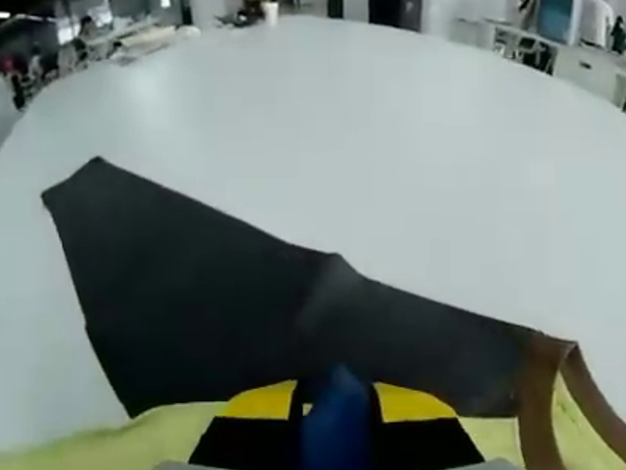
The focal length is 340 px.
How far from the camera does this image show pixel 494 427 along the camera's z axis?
119 millimetres

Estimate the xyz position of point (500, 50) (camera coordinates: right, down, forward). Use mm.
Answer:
(1963, -1997, 2793)

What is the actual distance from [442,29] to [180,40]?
2.043 metres

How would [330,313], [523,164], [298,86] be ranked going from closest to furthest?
[330,313] < [523,164] < [298,86]

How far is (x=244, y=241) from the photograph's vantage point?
0.725 ft

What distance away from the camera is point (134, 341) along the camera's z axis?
16.6cm

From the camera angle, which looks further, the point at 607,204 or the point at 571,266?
the point at 607,204

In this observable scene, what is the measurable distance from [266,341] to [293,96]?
0.357 meters

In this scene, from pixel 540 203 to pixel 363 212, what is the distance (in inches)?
6.20

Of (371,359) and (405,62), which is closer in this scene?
(371,359)

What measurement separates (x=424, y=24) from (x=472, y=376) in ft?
8.706

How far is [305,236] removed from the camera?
8.82 inches

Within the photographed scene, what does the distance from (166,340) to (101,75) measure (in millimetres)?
998

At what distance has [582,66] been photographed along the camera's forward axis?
1297 millimetres

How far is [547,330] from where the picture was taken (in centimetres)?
15.5

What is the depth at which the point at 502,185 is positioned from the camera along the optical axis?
26.0cm

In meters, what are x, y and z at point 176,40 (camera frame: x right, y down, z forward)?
(-0.491, -0.678, 0.972)

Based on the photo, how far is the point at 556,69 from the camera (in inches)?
56.88

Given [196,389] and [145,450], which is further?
[196,389]

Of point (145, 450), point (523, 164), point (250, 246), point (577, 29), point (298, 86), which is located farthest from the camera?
point (577, 29)

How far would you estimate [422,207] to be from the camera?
9.48 inches

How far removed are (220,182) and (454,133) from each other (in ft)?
0.813

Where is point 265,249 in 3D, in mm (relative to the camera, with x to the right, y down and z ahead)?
(-31, 9, 214)
